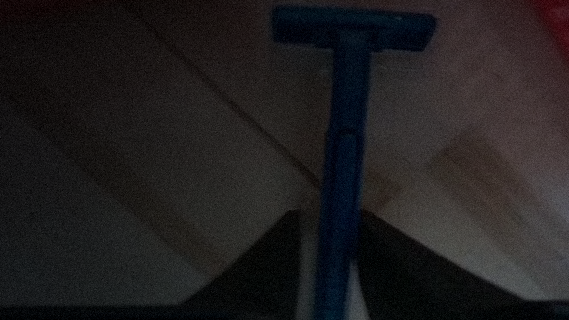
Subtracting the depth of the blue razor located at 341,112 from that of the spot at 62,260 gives 0.023 metres.
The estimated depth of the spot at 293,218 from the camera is 0.099 metres.
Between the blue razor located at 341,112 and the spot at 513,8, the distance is 0.054 metres.
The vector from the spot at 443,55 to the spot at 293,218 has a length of 0.059 metres.
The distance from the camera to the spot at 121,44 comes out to 0.103 metres.
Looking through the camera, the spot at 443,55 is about 0.098 metres away.
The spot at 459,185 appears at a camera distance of 0.104 metres.
